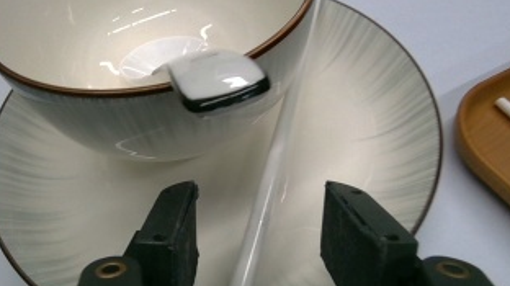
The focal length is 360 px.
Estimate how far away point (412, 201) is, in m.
0.119
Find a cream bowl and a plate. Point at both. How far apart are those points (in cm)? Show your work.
Cream bowl: pixel (77, 46), depth ≈ 14.4 cm
Plate: pixel (71, 196), depth ≈ 15.2 cm
Gap in the image plane ≈ 6.2 cm
Depth gap = 15.2 − 14.4 = 0.8 cm
Distance = √(gap in the image plane² + depth gap²) = √(6.2² + 0.8²) = 6.3 cm
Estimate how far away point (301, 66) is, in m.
0.176
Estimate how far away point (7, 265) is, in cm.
15.1
